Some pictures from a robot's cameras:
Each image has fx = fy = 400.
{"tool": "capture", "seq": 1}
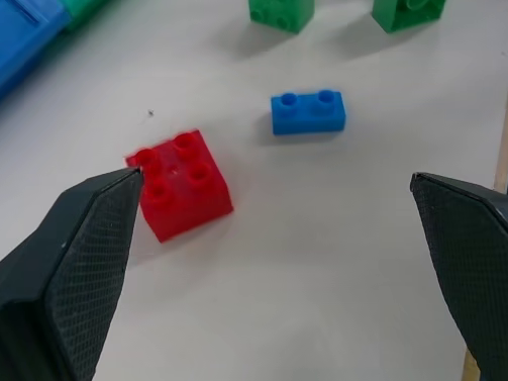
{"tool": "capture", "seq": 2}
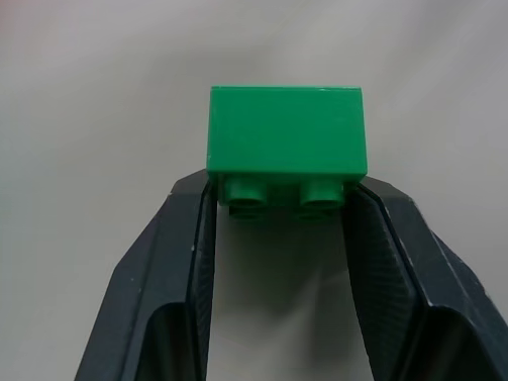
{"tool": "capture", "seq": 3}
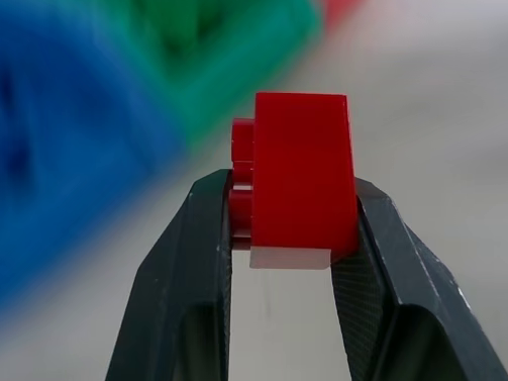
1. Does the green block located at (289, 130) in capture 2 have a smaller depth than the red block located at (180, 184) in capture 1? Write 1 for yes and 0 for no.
1
